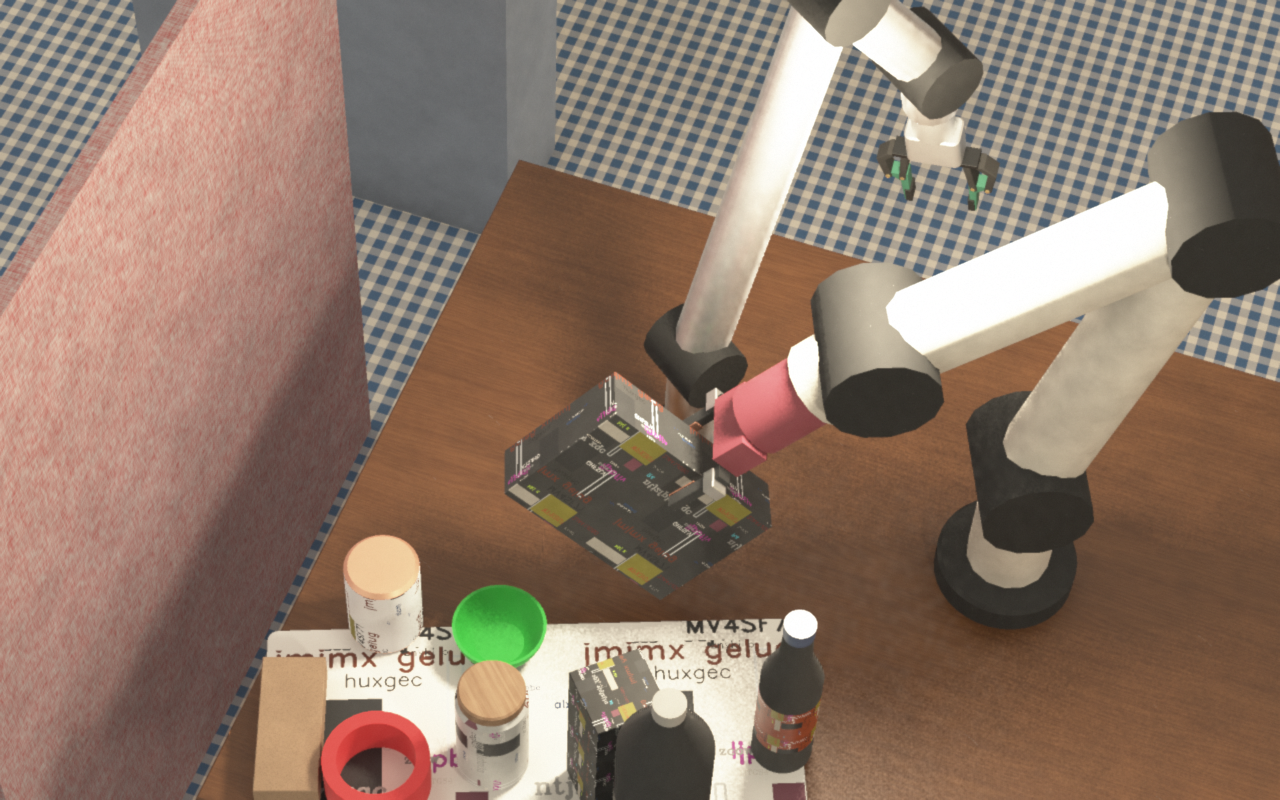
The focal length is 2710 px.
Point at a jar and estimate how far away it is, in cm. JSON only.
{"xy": [492, 725], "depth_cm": 251.0}
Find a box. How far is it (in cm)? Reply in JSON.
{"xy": [290, 728], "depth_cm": 261.0}
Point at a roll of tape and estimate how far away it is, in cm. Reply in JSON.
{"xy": [374, 736], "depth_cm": 262.0}
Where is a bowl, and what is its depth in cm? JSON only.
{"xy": [499, 625], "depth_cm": 271.8}
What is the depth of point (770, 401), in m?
2.483
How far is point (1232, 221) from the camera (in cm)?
224.2
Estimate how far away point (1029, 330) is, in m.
2.378
